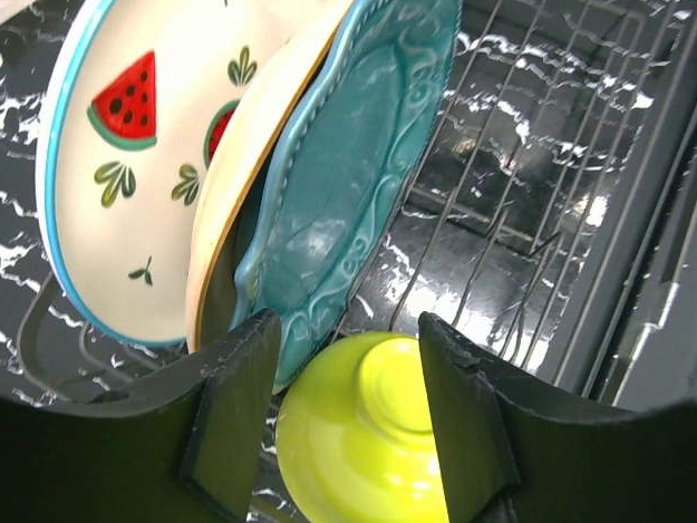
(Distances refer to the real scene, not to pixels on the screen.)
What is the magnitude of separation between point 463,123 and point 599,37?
133 millimetres

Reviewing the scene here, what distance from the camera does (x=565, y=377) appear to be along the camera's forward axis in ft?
0.959

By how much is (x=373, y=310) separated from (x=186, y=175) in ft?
0.517

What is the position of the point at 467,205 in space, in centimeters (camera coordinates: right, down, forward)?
(8.8, -4.1, 31.8)

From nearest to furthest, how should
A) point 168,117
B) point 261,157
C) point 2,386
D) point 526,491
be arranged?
point 526,491
point 261,157
point 168,117
point 2,386

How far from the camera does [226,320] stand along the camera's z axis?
146 millimetres

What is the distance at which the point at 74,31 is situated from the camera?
123 mm

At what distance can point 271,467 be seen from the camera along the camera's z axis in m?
0.289

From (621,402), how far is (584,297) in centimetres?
7.3

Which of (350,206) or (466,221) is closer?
(350,206)

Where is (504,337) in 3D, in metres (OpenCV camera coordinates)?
(0.108, 0.053, 0.299)

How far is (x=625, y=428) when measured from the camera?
0.140ft

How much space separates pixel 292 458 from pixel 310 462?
0.016 metres

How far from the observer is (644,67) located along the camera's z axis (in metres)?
0.334

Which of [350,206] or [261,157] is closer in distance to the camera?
[261,157]

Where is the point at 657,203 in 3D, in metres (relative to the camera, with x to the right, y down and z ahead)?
(0.226, -0.043, 0.313)

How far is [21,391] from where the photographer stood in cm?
30.7

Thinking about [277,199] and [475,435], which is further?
[277,199]

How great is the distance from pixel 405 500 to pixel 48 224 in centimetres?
16.6

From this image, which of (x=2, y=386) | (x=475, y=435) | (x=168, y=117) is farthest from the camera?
(x=2, y=386)

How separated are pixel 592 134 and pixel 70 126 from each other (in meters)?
0.334

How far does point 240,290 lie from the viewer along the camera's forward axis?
0.122 meters

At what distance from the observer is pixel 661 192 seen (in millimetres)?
315
